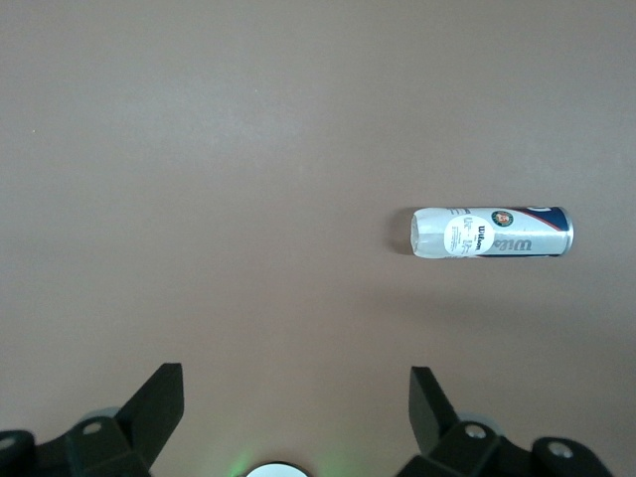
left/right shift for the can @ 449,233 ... right: 19.1 centimetres
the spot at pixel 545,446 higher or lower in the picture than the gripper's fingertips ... lower
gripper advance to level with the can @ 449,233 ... 38.4 centimetres
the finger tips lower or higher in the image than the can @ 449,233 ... lower
